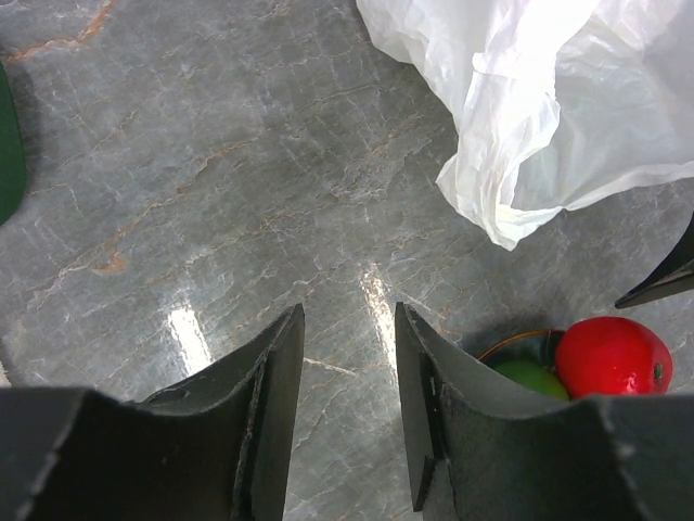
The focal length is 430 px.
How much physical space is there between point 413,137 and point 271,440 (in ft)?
1.004

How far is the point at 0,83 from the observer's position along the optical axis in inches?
9.97

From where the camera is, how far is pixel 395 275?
1.160 feet

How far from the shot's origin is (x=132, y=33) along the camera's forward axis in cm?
29.6

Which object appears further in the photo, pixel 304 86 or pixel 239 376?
pixel 304 86

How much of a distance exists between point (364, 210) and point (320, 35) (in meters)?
0.140

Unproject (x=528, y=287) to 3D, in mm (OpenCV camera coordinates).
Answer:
(161, 23, 388)

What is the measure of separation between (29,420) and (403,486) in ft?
1.256

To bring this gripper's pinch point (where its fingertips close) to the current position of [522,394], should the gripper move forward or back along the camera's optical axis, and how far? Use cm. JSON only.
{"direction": "back", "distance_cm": 7.1}

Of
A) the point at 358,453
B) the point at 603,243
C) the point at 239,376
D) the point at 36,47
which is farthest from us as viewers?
the point at 603,243

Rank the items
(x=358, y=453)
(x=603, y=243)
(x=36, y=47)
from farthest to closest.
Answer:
(x=603, y=243)
(x=358, y=453)
(x=36, y=47)

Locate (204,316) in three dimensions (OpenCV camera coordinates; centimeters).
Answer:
(-11.1, 4.0, 31.5)

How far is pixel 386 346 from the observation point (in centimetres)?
35.4

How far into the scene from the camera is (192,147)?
1.014 ft

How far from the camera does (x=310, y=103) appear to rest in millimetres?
330

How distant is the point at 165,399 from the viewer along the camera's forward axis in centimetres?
7.1

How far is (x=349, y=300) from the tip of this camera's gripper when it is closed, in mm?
195

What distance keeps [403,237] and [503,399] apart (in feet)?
0.934

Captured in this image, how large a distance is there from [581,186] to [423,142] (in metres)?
0.134

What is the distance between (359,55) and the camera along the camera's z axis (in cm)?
33.9

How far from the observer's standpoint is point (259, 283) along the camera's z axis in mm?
325

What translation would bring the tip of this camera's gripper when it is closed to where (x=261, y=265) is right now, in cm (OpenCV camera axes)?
(-6.8, -1.6, 17.6)

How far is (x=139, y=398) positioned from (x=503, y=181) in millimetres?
287

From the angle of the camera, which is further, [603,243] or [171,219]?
[603,243]

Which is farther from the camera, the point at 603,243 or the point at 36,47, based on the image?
the point at 603,243

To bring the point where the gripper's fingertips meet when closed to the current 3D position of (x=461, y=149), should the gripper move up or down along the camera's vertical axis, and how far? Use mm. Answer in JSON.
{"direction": "up", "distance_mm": 66}

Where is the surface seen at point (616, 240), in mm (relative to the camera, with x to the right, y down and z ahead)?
(258, -21, 412)
